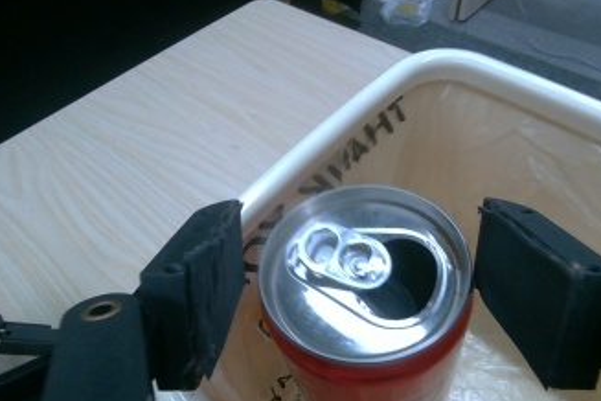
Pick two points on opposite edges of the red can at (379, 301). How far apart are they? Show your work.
Physical span ≈ 4.2 cm
Opposite edges: (263, 301), (469, 301)
Apparent span = 469 - 263 = 206 px
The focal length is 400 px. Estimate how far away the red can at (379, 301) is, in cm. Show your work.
Depth = focal length · physical span / apparent span = 400 · 4.2 / 206 = 8.2 cm
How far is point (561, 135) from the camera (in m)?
0.149
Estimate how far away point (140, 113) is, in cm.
39.0
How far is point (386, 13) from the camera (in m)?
1.698
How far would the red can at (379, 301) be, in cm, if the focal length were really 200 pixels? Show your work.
Depth = focal length · physical span / apparent span = 200 · 4.2 / 206 = 4.1 cm
